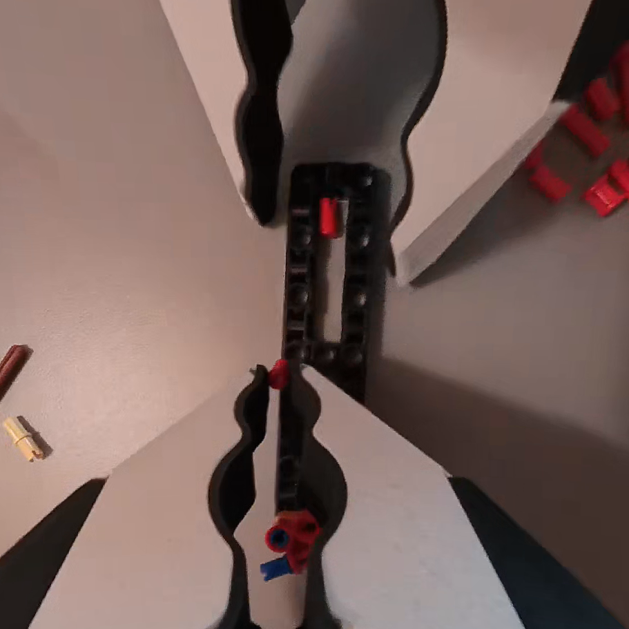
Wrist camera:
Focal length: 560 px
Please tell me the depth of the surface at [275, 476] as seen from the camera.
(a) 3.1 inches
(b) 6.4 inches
(b) 6.4 inches
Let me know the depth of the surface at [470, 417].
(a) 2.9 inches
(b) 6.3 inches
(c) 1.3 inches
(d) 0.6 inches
(b) 6.3 inches
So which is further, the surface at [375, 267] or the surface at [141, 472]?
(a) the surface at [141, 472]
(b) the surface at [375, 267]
(b) the surface at [375, 267]
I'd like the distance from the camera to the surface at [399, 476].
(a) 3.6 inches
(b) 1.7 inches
(a) 3.6 inches
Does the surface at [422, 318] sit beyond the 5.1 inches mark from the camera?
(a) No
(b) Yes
(b) Yes
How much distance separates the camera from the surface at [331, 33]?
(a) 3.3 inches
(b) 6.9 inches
(b) 6.9 inches
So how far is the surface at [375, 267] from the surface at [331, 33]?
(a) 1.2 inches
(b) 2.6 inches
(b) 2.6 inches
